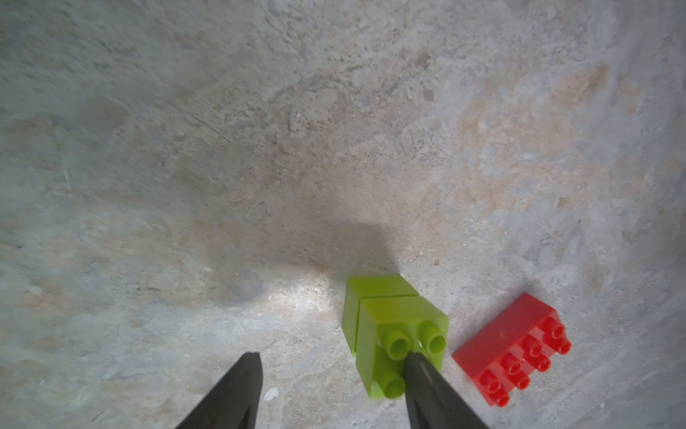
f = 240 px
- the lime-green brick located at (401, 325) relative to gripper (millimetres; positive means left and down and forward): (-25, -16, 2)
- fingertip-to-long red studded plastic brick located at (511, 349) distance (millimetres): 114
